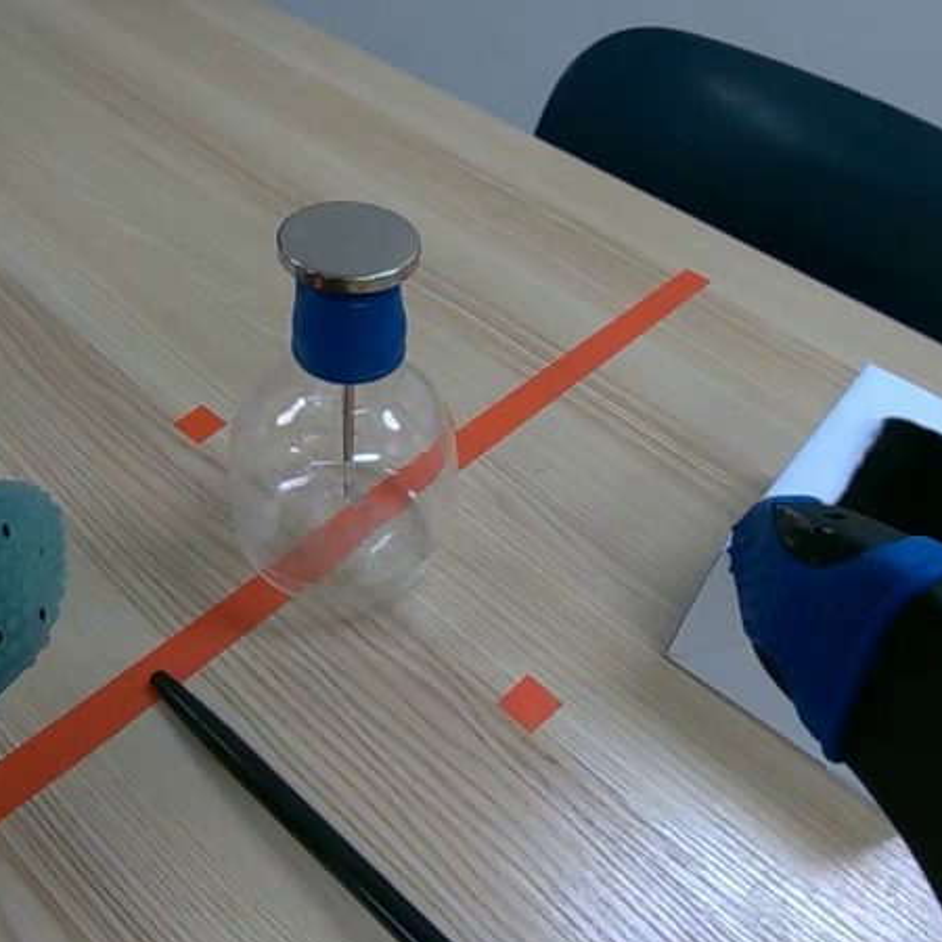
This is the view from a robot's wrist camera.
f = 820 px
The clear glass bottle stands 15 cm high.
